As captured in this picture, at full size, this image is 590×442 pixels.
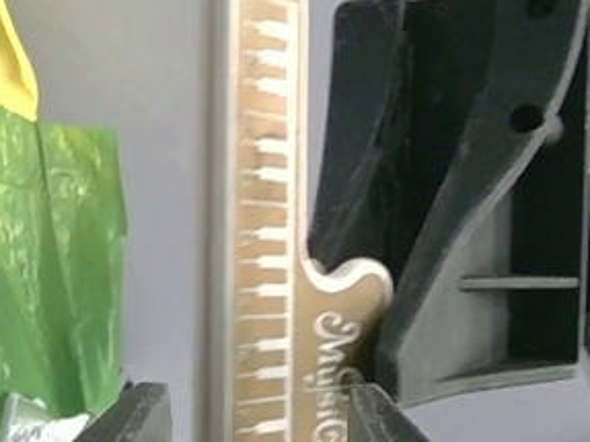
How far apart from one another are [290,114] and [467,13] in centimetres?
10.8

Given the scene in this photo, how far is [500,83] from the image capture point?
0.22m

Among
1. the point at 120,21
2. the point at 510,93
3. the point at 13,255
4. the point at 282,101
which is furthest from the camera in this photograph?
the point at 120,21

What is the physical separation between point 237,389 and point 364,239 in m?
0.07

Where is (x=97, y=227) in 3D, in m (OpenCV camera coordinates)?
(-0.077, 0.003, 0.345)

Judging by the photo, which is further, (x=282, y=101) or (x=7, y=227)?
(x=7, y=227)

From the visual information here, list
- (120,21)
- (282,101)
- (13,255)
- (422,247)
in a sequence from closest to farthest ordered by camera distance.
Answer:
(282,101) < (422,247) < (13,255) < (120,21)

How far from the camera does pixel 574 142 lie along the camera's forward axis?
0.23 meters

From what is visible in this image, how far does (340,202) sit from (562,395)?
2.083 feet

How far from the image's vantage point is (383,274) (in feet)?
0.59

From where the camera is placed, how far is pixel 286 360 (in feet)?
0.52

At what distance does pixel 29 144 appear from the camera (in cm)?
34.0

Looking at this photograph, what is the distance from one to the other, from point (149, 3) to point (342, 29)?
0.50m

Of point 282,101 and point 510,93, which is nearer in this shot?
point 282,101

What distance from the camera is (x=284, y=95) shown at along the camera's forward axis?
0.16 meters

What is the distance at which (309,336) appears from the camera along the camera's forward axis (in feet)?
0.54

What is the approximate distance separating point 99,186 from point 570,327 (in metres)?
0.20

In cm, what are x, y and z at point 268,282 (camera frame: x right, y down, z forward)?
(-0.5, 1.1, 15.6)

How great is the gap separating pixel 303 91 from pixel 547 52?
0.284 feet

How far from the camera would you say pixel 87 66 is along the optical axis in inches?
28.94

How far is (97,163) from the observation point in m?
0.35

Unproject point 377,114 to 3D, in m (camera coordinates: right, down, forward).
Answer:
(0.021, -0.027, 0.231)

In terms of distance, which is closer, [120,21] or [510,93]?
[510,93]
